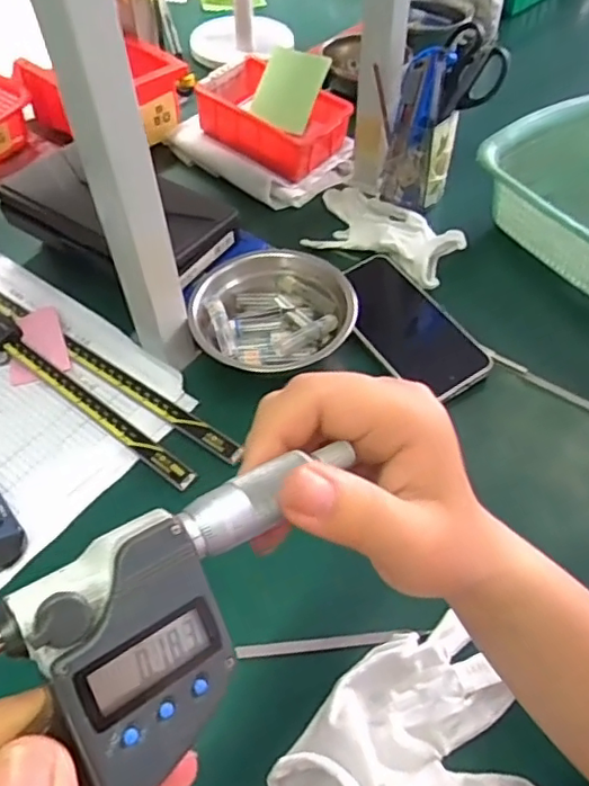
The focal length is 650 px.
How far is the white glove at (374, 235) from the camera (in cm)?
62.5
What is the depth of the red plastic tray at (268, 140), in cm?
71.0
